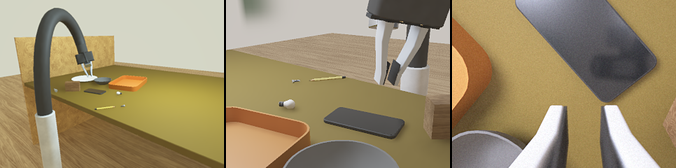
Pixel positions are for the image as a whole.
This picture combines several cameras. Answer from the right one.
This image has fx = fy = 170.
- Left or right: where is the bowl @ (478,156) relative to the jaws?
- Left.
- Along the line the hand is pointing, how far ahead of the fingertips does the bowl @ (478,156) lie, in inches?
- 3.9 inches from the fingertips.
